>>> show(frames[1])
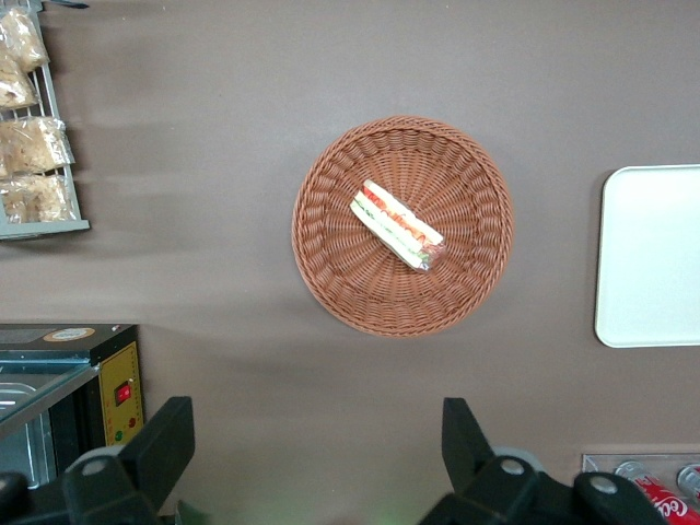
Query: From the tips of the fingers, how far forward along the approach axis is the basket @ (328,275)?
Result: Approximately 0.443 meters.
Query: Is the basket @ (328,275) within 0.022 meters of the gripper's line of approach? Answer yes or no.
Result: No.
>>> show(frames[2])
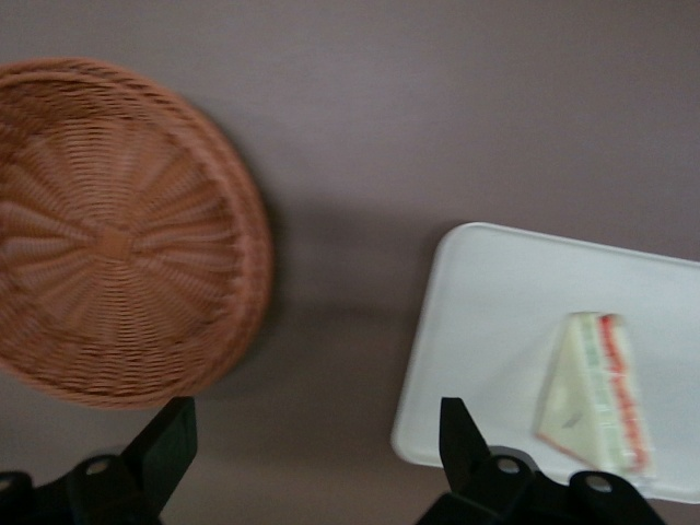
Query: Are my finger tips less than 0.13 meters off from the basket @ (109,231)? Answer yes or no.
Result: No.
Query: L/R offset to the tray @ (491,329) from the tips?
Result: 0.151 meters to the right.
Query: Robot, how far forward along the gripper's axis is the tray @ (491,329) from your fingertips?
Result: Approximately 0.252 meters.
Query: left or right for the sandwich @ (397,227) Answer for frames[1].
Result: Right.
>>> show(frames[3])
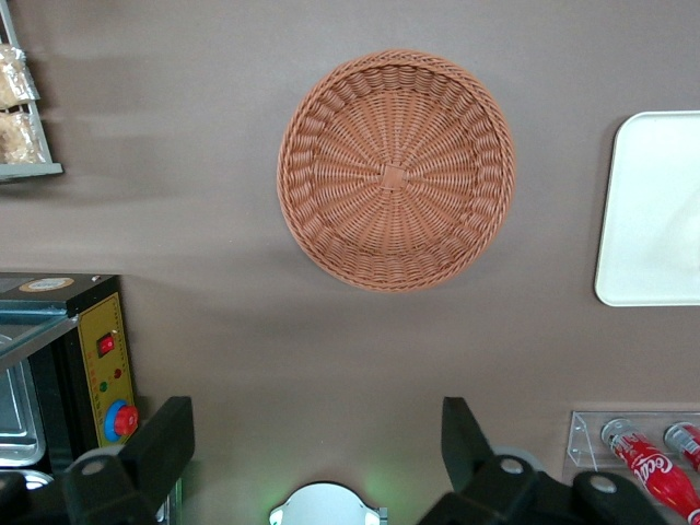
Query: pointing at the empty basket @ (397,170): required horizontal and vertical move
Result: 0.073 meters to the right, 0.114 meters up.
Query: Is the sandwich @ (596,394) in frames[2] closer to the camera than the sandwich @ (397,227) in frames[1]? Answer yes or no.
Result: Yes.
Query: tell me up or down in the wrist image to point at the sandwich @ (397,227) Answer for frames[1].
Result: Up.
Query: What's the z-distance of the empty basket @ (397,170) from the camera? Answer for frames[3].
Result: Approximately 0.561 meters.
